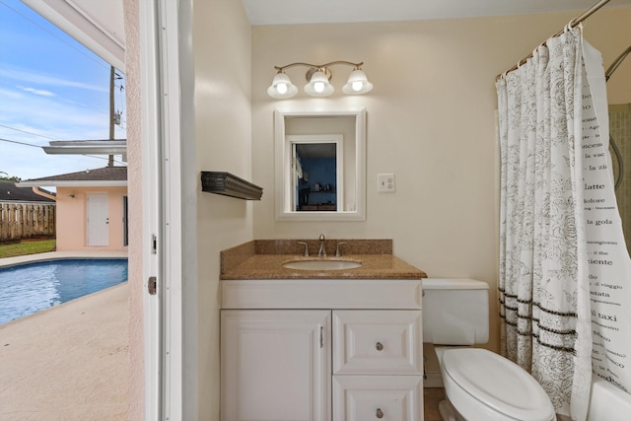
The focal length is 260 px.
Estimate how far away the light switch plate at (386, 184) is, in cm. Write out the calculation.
Endpoints: (386, 173), (386, 192)
Real span ≈ 12.9 cm
Apparent span = 192 − 173 = 19 px
Depth = focal length × real span ÷ apparent span = 260 × 12.9 ÷ 19 = 176.5 cm
